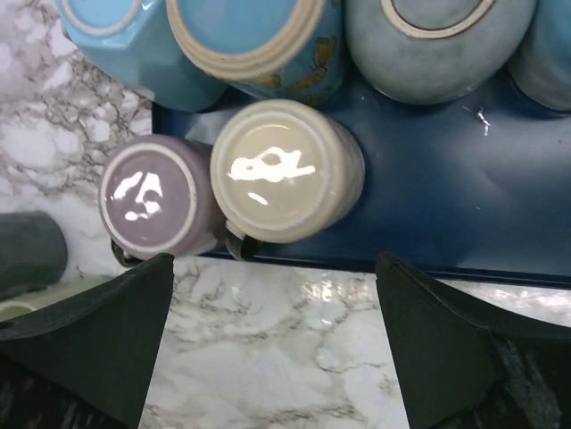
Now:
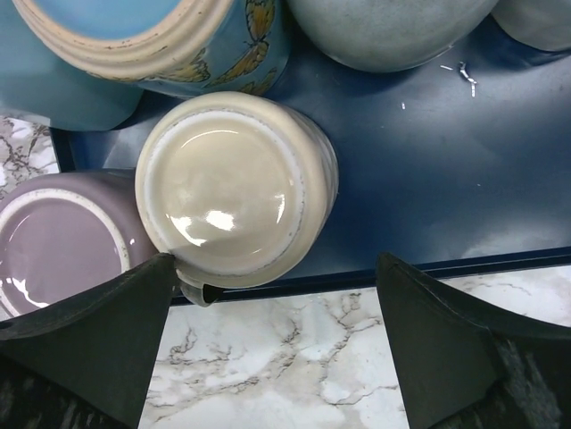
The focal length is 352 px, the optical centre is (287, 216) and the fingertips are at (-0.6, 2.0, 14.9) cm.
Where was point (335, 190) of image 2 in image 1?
[358, 190]
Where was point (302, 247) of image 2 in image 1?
[319, 219]
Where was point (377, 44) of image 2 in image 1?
[404, 83]
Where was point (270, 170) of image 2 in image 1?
[308, 159]
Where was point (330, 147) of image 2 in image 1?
[360, 155]
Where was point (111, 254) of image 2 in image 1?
[185, 197]
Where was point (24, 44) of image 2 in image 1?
[164, 45]
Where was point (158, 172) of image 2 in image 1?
[230, 148]
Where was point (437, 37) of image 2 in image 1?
[448, 86]
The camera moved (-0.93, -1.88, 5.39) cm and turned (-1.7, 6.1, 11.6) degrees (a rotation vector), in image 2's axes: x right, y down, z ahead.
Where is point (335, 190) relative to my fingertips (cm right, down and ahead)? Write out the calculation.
Match in image 1: (358, 190)
Lens distortion: small
Without the rotation = (358, 190) rotated by (1.7, -6.1, -11.6) degrees = (312, 170)
Shift in x = 312 - 335 = -23 px
Pixels from centre = 312 - 287 = 25 px
Depth = (focal length * move right - pixels from centre * move ahead) / shift = (352 * (-0.93) - 25 * 5.39) / (-23) = (-327.36 - 134.75) / (-23) = -462.11 / (-23) = 20.1 cm
Right of the camera = (x - centre x) * depth / focal length = (335 - 287) * 20.1 / 352 = 2.7 cm
Down from the camera = (y - centre y) * depth / focal length = (190 - 216) * 20.1 / 352 = -1.5 cm
From the fingertips = (right, down, depth) - fingertips = (2.7, -1.5, 20.1) - (-0.6, 2.0, 14.9) = (3.3, -3.5, 5.2) cm
Between the fingers? no
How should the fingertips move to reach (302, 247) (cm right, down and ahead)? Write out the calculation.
Match in image 1: (319, 219)
Lens distortion: small
Without the rotation = (319, 219) rotated by (1.7, -6.1, -11.6) degrees = (281, 206)
Shift in y = 206 - 247 = -41 px
Pixels from centre = 206 - 216 = -10 px
Depth = (focal length * move down - pixels from centre * move ahead) / shift = (352 * (-1.88) - (-10) * 5.39) / (-41) = (-661.76 - (-53.9)) / (-41) = -607.86 / (-41) = 14.8 cm
Right of the camera = (x - centre x) * depth / focal length = (302 - 287) * 14.8 / 352 = 0.6 cm
Down from the camera = (y - centre y) * depth / focal length = (247 - 216) * 14.8 / 352 = 1.3 cm
From the fingertips = (right, down, depth) - fingertips = (0.6, 1.3, 14.8) - (-0.6, 2.0, 14.9) = (1.2, -0.7, -0.1) cm
Between the fingers? yes
